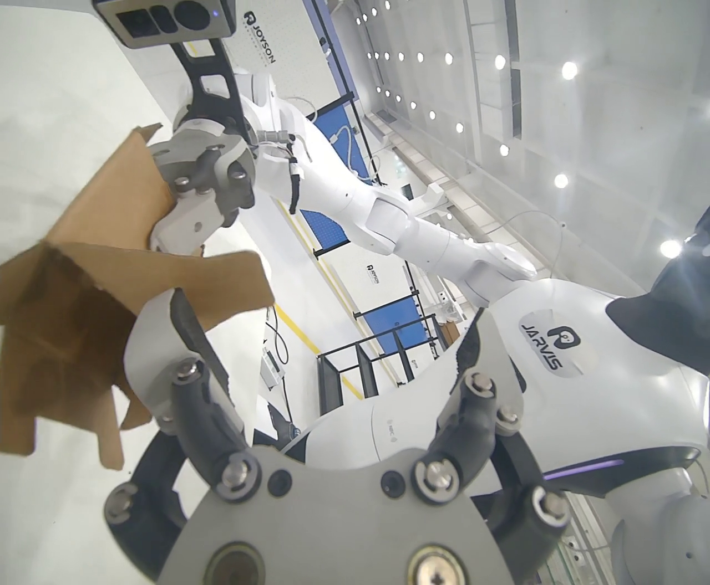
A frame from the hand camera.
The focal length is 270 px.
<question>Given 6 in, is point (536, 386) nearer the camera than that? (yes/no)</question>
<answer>no</answer>
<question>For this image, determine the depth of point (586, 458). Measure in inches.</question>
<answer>10.9 in</answer>
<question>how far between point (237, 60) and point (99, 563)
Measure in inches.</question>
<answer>124.5 in</answer>
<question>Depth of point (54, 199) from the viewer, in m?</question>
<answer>0.253 m</answer>
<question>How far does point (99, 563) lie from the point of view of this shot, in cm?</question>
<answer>17.9 cm</answer>
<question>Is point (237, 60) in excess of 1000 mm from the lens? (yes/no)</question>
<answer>yes</answer>
